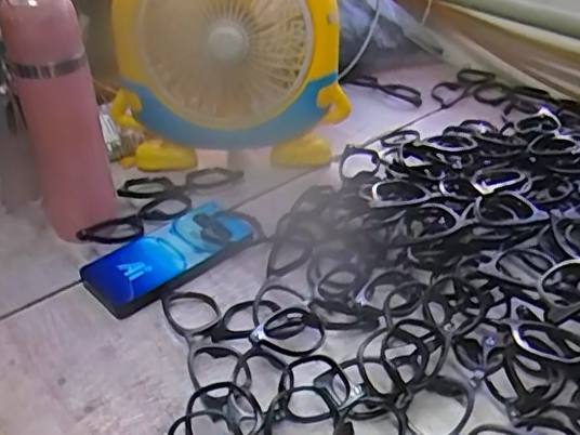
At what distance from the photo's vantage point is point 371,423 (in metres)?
0.461

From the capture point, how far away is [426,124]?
84.2 cm

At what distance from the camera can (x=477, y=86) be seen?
904 mm

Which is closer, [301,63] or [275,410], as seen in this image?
[275,410]

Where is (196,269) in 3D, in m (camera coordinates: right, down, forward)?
(-0.088, 0.049, 0.580)

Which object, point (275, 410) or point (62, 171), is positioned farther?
point (62, 171)

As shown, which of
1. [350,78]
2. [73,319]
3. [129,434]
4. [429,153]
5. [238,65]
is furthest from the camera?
[350,78]

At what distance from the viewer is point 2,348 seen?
51.4 cm

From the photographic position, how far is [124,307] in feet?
1.753

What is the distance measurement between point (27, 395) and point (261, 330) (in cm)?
18.9

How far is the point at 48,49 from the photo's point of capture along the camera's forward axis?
1.760ft

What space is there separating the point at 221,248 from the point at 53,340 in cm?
17.2

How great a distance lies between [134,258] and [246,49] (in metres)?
0.262

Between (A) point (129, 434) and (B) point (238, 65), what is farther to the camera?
(B) point (238, 65)

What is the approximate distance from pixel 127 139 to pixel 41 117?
0.165 metres

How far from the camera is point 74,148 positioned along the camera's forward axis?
63.9 centimetres

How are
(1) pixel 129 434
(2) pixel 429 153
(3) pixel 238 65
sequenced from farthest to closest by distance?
(3) pixel 238 65, (2) pixel 429 153, (1) pixel 129 434

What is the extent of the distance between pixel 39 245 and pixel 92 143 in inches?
4.59

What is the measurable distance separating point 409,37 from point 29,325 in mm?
699

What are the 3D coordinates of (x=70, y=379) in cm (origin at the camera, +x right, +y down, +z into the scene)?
(-17.4, 12.9, 49.3)

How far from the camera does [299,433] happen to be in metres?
0.450

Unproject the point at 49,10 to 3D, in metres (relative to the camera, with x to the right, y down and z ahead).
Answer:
(-0.197, -0.170, 0.508)

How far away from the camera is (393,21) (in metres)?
0.934
